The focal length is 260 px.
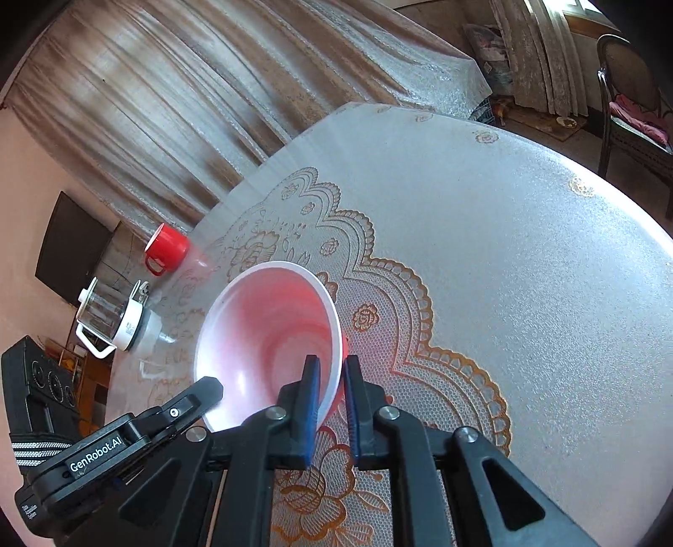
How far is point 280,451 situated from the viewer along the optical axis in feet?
0.213

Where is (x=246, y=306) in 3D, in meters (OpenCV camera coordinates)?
(-0.059, 0.009, 0.175)

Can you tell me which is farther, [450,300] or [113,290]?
[113,290]

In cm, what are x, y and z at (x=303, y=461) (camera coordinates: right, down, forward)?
(-0.8, 4.9, 6.4)

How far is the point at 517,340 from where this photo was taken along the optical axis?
0.115 metres

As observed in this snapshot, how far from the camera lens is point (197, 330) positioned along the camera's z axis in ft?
1.006

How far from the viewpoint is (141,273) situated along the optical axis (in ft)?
5.555

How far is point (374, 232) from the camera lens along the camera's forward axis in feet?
0.714

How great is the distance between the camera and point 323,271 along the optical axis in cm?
22.8

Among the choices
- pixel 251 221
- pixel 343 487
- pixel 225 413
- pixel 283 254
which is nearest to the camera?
pixel 343 487

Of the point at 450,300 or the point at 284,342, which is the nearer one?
the point at 450,300

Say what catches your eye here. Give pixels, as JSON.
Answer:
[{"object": "glass kettle", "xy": [114, 320]}]

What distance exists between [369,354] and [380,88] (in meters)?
1.439

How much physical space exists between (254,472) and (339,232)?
22.0 cm

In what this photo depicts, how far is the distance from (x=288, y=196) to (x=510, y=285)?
1.018 ft

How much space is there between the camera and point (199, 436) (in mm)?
63

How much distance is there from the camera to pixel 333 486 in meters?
0.126

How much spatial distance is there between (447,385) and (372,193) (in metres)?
0.196
